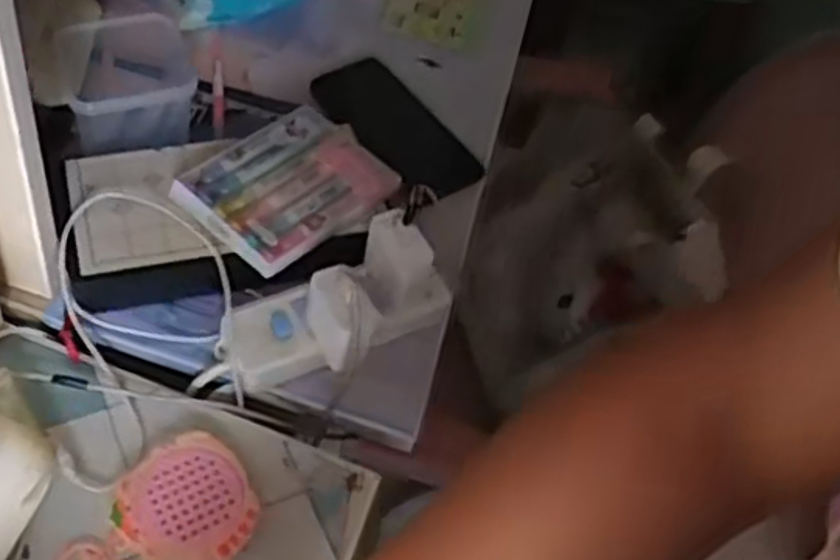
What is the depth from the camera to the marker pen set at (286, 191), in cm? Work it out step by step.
Edge pixels: (171, 197), (400, 177)
Real size across the line of sight ≈ 17.5 cm
Size in pixels = √((400 − 171)² + (197 − 177)²) = 230 px
Focal length ≈ 930 px
Depth = focal length × real size / size in pixels = 930 × 17.5 / 230 = 70.8 cm
